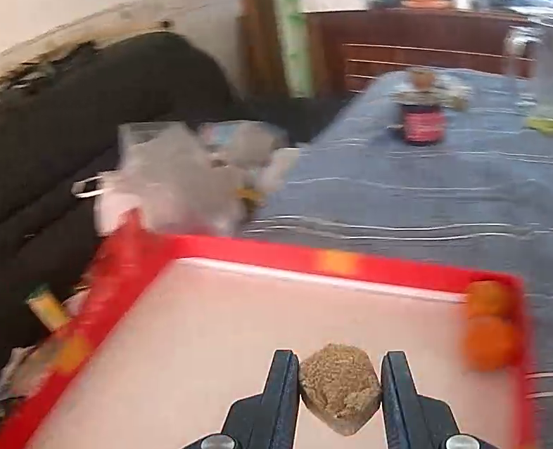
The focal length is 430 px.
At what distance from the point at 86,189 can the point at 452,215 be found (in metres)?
0.85

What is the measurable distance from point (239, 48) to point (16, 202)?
114.8 cm

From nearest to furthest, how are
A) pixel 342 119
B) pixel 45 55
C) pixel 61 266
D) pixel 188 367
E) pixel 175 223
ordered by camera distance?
pixel 188 367, pixel 342 119, pixel 175 223, pixel 61 266, pixel 45 55

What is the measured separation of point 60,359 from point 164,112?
1.04m

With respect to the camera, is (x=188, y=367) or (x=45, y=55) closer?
(x=188, y=367)

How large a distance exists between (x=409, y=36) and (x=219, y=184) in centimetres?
69.2

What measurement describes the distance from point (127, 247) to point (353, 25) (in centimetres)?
91.9

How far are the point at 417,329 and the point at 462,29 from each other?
100.3cm

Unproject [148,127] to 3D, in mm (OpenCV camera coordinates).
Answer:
(-268, -201, 861)

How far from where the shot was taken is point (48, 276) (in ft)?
2.84

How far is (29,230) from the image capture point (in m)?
0.86

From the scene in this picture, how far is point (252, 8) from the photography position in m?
1.39

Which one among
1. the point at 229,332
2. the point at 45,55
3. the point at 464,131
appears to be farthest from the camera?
the point at 45,55

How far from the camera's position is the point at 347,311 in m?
0.28

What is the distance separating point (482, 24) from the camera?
935 mm

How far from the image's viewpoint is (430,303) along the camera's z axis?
0.27 m

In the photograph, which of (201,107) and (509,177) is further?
(201,107)

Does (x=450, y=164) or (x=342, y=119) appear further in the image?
(x=342, y=119)

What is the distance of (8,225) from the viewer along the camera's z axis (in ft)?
2.73

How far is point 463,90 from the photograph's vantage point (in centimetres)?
60.4

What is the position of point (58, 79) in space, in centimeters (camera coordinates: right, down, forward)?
(-58.7, -38.5, 100.1)

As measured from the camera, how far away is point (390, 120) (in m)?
0.53

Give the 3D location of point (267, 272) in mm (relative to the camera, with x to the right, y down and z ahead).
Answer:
(-7, 36, 321)
